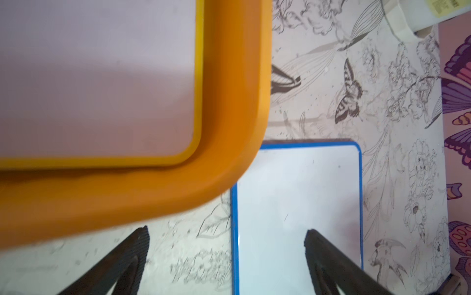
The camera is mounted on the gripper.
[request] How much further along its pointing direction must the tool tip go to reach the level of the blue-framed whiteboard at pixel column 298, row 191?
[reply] about 8.9 cm
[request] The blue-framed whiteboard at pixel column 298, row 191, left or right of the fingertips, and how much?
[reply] 8.4 cm to the right
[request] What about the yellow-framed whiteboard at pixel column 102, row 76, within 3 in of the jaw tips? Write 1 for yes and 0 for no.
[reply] 0
